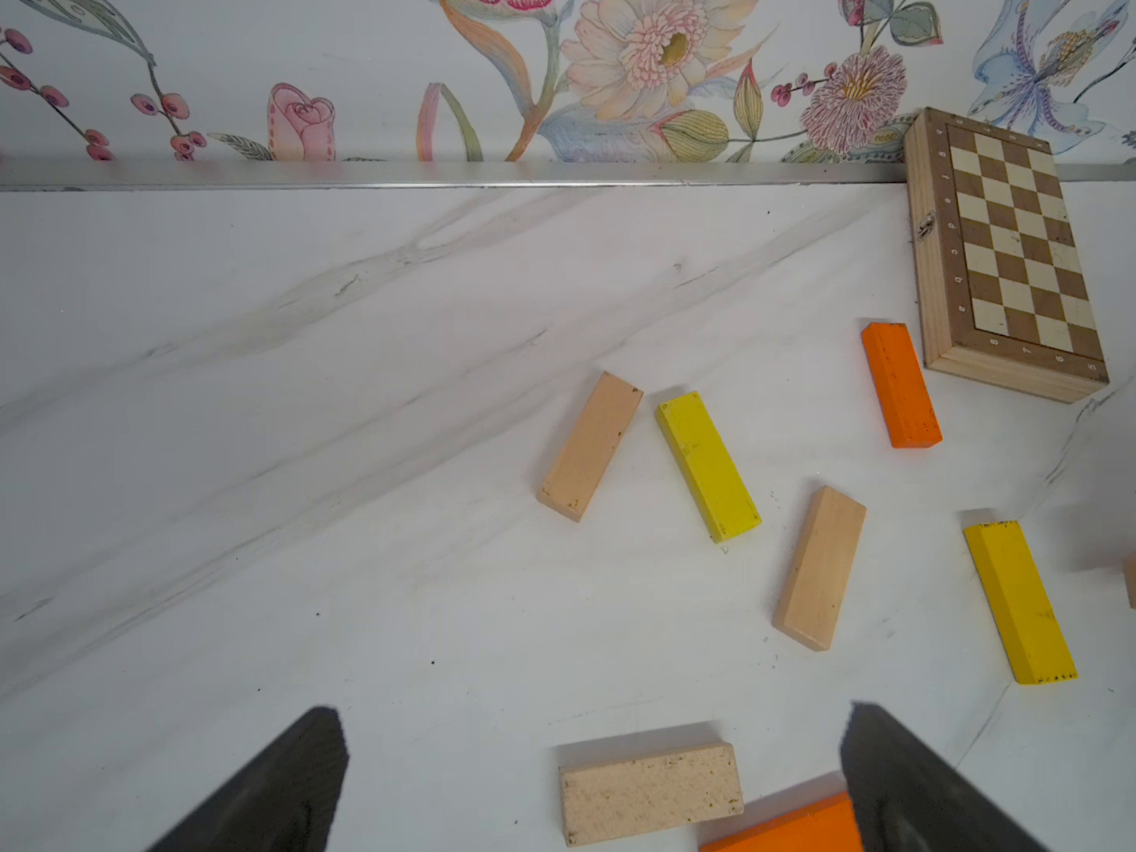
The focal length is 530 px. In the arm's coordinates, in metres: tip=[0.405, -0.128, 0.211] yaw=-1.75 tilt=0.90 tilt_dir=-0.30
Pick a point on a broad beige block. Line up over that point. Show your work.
Broad beige block: pixel (814, 591)
Spot straight below the gripper: (545, 711)
Error right in the image ≈ 0.152 m
Error up in the image ≈ 0.057 m
Image right, in the arm's axes = (cos(yaw), sin(yaw)) = (cos(-1.75), sin(-1.75)) = (-0.178, -0.984)
Image up, in the arm's axes = (-sin(yaw), cos(yaw)) = (0.984, -0.178)
Move = error right × image right + error up × image up = 0.152 × (-0.178, -0.984) + 0.057 × (0.984, -0.178) = (0.029, -0.160) m
New position = tip + move = (0.405, -0.128) + (0.029, -0.160) = (0.434, -0.288) m
Distance to move = √(0.029² + (-0.160)²) = 0.163 m
Already lined up (within 0.02 m)? 0.163 ≥ 0.02, so no
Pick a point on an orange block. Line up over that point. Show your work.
Orange block: pixel (912, 425)
Spot straight below the gripper: (545, 711)
Error right in the image ≈ 0.242 m
Error up in the image ≈ 0.162 m
Image right, in the arm's axes = (cos(yaw), sin(yaw)) = (cos(-1.75), sin(-1.75)) = (-0.178, -0.984)
Image up, in the arm's axes = (-sin(yaw), cos(yaw)) = (0.984, -0.178)
Move = error right × image right + error up × image up = 0.242 × (-0.178, -0.984) + 0.162 × (0.984, -0.178) = (0.116, -0.267) m
New position = tip + move = (0.405, -0.128) + (0.116, -0.267) = (0.521, -0.395) m
Distance to move = √(0.116² + (-0.267)²) = 0.291 m
Already lined up (within 0.02 m)? 0.291 ≥ 0.02, so no
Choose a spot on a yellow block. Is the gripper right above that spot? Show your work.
Yellow block: pixel (1032, 636)
Spot straight below the gripper: (545, 711)
Error right in the image ≈ 0.284 m
Error up in the image ≈ 0.034 m
Image right, in the arm's axes = (cos(yaw), sin(yaw)) = (cos(-1.75), sin(-1.75)) = (-0.178, -0.984)
Image up, in the arm's axes = (-sin(yaw), cos(yaw)) = (0.984, -0.178)
Move = error right × image right + error up × image up = 0.284 × (-0.178, -0.984) + 0.034 × (0.984, -0.178) = (-0.017, -0.286) m
New position = tip + move = (0.405, -0.128) + (-0.017, -0.286) = (0.388, -0.414) m
Distance to move = √((-0.017)² + (-0.286)²) = 0.287 m
Lined up (within 0.02 m)? 0.287 ≥ 0.02, so no
